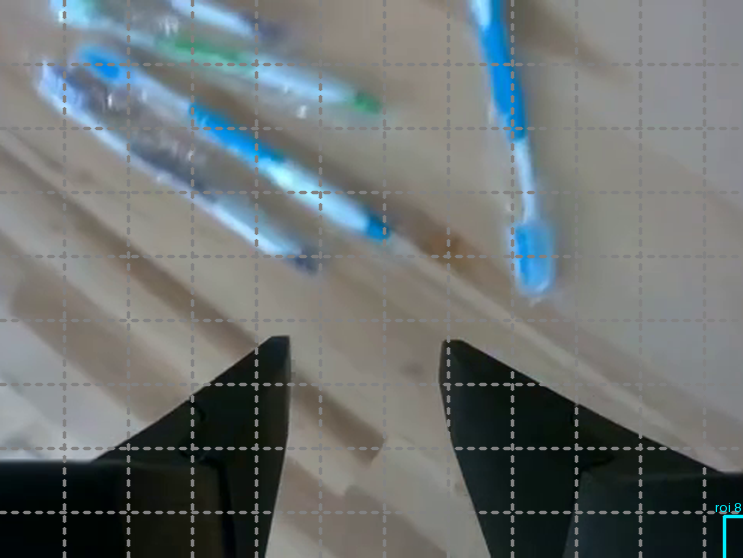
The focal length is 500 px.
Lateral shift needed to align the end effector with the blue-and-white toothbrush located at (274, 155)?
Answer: The lateral shift required before the jaws line up with the blue-and-white toothbrush located at (274, 155) is 35 millimetres to the left.
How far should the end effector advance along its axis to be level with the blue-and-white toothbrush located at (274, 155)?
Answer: The along-axis distance from the fingertips to the blue-and-white toothbrush located at (274, 155) works out to 155 millimetres.
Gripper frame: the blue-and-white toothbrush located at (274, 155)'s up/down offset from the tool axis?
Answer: Relative to where the jaws point in the wrist view, the blue-and-white toothbrush located at (274, 155) is 30 millimetres up.
